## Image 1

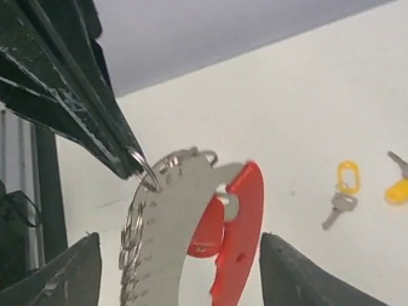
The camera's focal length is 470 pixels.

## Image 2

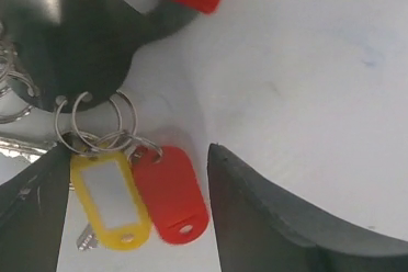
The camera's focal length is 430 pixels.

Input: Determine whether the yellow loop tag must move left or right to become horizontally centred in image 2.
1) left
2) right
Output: 2
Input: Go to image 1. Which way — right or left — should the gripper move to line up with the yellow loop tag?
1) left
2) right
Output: 2
